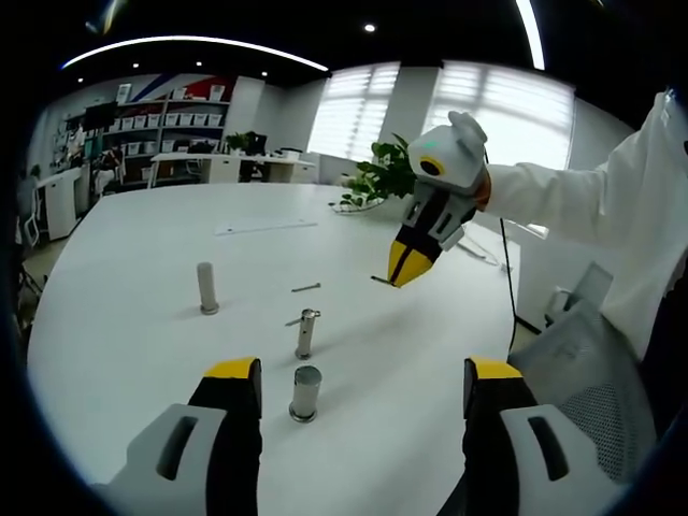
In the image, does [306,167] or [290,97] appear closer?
[306,167]

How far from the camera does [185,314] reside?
0.730 feet

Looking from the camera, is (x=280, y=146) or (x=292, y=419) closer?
(x=292, y=419)

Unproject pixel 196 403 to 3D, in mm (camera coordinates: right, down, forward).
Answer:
(-60, 52, 55)

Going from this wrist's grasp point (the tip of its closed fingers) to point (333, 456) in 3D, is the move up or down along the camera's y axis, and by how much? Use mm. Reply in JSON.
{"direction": "down", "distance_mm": 105}

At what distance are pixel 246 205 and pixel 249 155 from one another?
9.699ft

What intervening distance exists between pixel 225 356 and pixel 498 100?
2.909m

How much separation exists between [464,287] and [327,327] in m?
0.374

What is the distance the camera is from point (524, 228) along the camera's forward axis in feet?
5.957

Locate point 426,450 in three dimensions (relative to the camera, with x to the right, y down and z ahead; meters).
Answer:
(0.065, 0.180, 0.155)

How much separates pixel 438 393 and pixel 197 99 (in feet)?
17.644

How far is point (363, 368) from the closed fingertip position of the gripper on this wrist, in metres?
0.141

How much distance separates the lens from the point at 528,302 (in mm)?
1846

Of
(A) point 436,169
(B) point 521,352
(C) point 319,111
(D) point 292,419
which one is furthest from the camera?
(C) point 319,111

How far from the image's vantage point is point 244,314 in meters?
0.262

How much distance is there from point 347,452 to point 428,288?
0.366 meters

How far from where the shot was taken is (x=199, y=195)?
66.0 cm

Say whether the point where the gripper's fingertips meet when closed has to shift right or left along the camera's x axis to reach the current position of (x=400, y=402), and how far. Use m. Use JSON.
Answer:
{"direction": "right", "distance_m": 0.041}

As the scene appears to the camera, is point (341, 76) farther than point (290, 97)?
No

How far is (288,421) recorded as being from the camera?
159 millimetres

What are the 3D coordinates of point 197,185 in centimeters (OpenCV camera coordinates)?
(-70.2, -33.6, 76.8)

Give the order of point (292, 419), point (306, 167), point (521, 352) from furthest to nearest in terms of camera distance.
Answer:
1. point (306, 167)
2. point (521, 352)
3. point (292, 419)

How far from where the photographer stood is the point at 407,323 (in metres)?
0.337

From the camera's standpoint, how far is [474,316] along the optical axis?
0.399m

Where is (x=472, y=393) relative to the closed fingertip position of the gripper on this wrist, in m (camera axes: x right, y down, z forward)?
(0.045, -0.002, -0.039)

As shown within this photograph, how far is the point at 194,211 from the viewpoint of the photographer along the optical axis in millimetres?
513

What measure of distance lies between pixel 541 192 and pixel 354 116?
3624 mm
